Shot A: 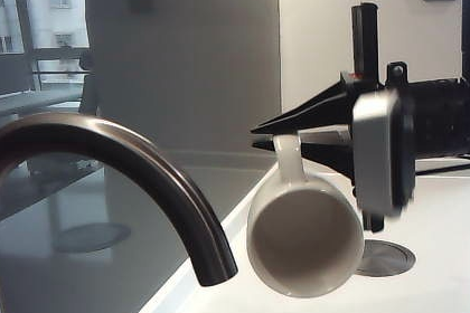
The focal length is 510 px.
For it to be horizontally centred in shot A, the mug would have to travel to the left.
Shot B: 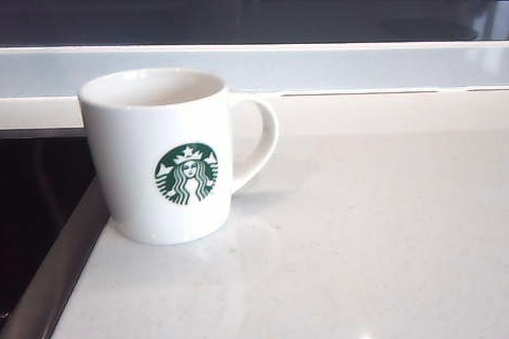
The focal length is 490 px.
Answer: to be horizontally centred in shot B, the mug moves right.
